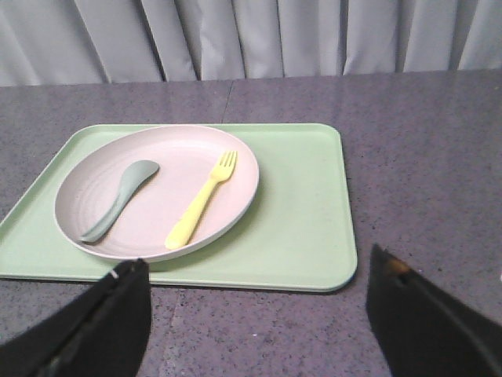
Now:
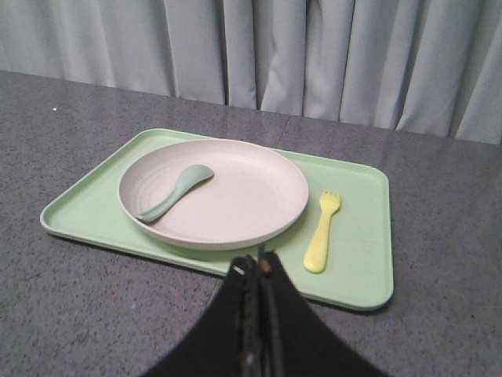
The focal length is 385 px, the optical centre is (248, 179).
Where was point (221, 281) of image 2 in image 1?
[183, 290]
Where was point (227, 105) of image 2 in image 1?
[165, 81]
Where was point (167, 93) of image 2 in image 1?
[98, 81]
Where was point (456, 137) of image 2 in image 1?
[404, 71]
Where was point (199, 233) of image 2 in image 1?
[153, 240]
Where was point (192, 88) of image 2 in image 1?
[123, 70]
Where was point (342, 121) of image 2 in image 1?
[287, 76]
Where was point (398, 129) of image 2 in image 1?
[345, 73]
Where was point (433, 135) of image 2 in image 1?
[381, 73]
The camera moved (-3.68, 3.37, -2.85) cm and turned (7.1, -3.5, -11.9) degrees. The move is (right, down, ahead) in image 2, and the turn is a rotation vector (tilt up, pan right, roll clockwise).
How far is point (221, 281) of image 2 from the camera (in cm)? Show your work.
Match in image 1: (183, 290)
Lens distortion: small
Corrected for the turn = (183, 290) rotated by (-7.1, 3.5, 11.9) degrees = (177, 328)
Shift in y = 328 - 281 = 47 px
Pixels from centre = 328 - 179 = 149 px
Depth = (focal length * move down - pixels from centre * move ahead) / shift = (385 * 3.37 - 149 * (-2.85)) / 47 = (1297.45 - (-424.65)) / 47 = 1722.1 / 47 = 36.6 cm
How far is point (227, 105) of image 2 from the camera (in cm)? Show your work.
Match in image 1: (165, 81)
Lens distortion: small
Corrected for the turn = (165, 81) rotated by (-7.1, 3.5, 11.9) degrees = (207, 119)
Shift in x = 207 - 227 = -20 px
Pixels from centre = 207 - 248 = -41 px
Depth = (focal length * move right - pixels from centre * move ahead) / shift = (385 * (-3.68) - (-41) * (-2.85)) / (-20) = (-1416.8 - 116.85) / (-20) = -1533.65 / (-20) = 76.7 cm
